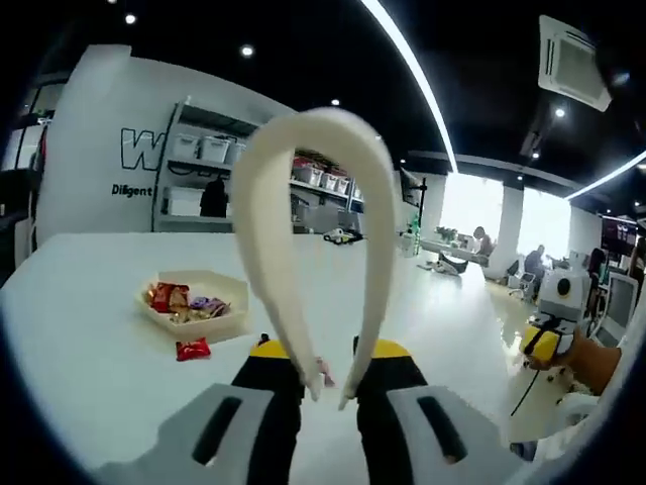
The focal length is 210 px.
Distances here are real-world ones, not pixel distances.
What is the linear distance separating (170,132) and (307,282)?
1.811 meters

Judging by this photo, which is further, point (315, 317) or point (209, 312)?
point (315, 317)

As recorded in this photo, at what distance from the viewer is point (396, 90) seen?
2.465 metres

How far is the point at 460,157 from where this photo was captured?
13.257 feet

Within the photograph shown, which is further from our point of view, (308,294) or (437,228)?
(437,228)

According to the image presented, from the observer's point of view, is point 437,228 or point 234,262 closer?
point 234,262

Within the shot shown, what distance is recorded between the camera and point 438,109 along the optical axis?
6.819ft

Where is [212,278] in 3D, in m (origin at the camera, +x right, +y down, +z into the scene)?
(-0.228, 0.071, 0.373)

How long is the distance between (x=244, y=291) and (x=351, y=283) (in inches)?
12.14

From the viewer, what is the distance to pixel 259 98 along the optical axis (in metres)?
2.464

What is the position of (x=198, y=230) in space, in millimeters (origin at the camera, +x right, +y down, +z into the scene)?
(-1531, -134, 2190)

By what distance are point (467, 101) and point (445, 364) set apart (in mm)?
3511

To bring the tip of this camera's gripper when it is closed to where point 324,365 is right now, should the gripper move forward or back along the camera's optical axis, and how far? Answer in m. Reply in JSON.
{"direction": "forward", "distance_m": 0.094}

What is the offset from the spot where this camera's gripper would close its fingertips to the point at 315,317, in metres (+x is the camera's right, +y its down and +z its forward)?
(-0.019, 0.081, 0.233)

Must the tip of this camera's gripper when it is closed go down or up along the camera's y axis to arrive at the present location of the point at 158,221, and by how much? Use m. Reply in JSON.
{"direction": "up", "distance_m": 0.231}

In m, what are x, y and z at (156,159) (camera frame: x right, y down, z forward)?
(-1.864, -0.905, 1.633)

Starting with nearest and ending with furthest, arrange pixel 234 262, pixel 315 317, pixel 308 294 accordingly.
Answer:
pixel 315 317
pixel 308 294
pixel 234 262

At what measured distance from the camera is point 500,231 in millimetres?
3921

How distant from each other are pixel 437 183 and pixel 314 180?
368.9 centimetres

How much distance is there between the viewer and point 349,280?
598mm

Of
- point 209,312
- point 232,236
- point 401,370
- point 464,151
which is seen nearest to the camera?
point 401,370

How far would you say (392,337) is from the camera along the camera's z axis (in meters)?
0.317

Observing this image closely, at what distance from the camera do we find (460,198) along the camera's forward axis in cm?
452.8

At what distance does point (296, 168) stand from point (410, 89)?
2.131 metres

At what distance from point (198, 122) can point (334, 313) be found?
2.494 m

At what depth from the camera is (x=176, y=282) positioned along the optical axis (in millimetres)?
323

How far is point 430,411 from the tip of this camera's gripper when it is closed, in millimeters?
89
